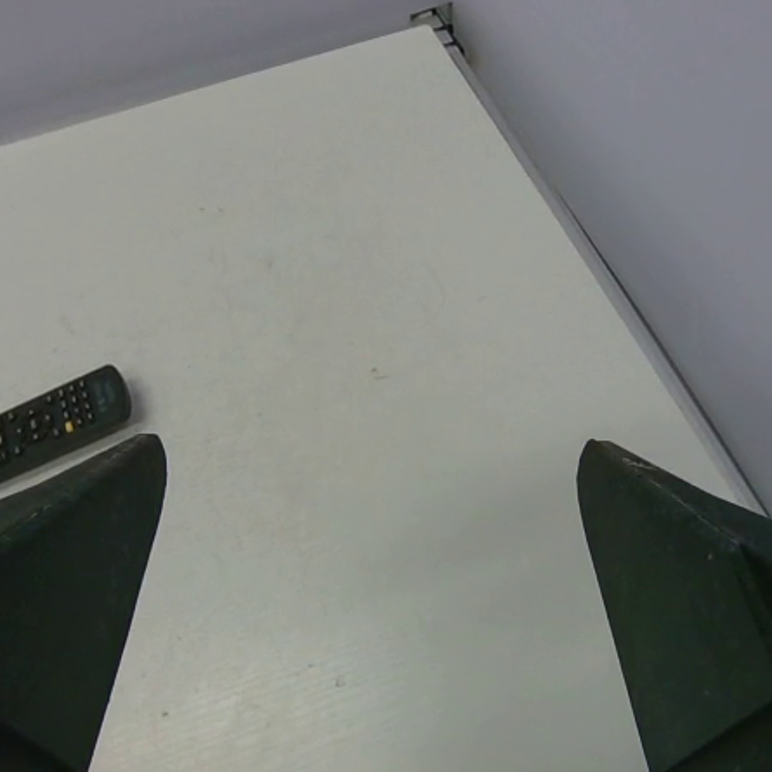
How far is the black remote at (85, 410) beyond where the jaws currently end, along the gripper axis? 8 inches
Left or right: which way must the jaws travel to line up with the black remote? left
